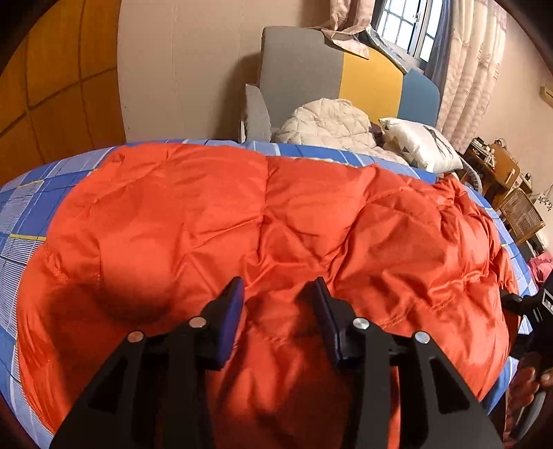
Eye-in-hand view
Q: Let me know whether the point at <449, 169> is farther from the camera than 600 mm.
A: yes
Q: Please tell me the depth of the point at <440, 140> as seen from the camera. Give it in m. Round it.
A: 0.74 m, roughly.
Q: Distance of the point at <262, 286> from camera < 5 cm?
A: no
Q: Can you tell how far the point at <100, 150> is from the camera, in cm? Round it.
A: Roughly 31 cm.
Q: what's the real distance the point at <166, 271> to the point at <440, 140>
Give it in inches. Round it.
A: Somewhere around 47 in.
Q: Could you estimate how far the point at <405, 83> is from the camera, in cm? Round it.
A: I'd estimate 80 cm.
